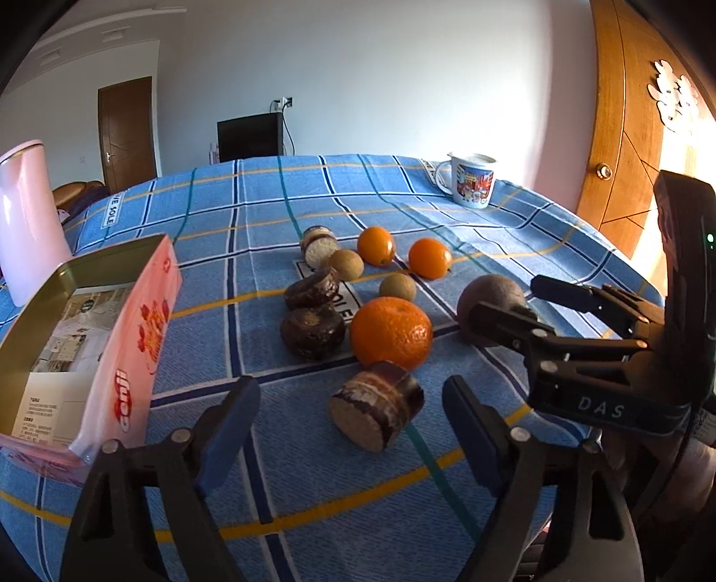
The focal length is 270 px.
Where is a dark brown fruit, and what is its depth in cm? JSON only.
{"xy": [312, 332], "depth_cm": 14.3}
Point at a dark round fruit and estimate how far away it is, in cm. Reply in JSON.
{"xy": [498, 289], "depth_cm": 14.9}
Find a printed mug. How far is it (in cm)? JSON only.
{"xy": [473, 170], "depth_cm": 40.2}
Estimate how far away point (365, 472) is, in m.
0.104
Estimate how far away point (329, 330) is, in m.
0.146
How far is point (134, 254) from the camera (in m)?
0.190
